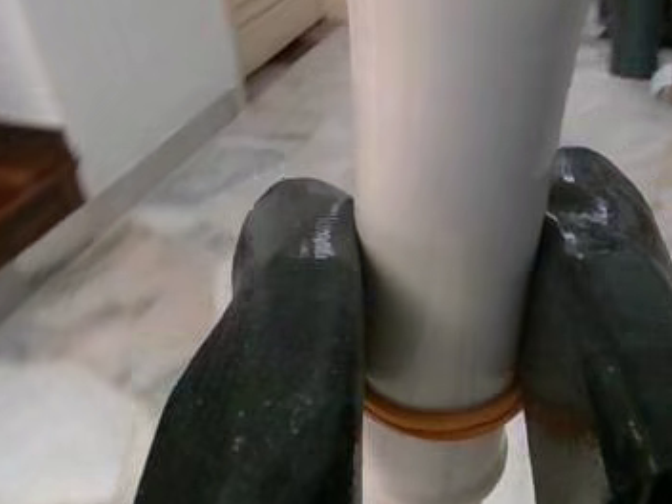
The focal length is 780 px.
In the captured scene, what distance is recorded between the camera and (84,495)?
3.503ft

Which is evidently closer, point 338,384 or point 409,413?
point 338,384

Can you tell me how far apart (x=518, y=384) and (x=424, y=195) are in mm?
33

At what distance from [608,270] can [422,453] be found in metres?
0.04

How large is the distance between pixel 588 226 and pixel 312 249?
29 mm

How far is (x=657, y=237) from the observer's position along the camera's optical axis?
84 mm

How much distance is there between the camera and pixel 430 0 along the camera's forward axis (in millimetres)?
61

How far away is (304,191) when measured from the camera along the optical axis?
89mm

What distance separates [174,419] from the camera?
6.6cm

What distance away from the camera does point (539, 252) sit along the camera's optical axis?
8.4cm

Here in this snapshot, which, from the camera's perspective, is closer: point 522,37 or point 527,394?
point 522,37

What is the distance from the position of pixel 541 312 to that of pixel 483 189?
17 mm

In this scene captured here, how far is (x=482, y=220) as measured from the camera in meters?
0.07

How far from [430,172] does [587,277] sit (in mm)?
19

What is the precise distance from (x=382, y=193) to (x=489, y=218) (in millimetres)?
11

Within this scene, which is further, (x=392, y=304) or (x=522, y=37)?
(x=392, y=304)

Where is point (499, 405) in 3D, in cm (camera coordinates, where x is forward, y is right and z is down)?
(9.5, 2.0, 1.8)

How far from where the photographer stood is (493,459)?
0.11m

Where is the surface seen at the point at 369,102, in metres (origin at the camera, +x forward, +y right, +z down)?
(0.072, 0.003, -0.014)

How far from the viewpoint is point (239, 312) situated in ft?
0.23

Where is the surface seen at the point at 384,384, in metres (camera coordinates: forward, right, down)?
(0.093, 0.006, 0.015)
